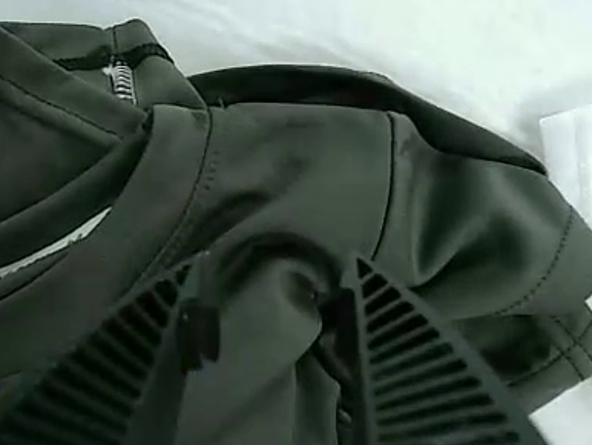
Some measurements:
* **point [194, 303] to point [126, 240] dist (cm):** 8.2
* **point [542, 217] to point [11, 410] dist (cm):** 16.9
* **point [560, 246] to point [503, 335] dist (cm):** 3.9
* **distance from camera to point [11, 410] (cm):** 8.9
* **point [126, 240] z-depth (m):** 0.193
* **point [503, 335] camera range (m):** 0.236
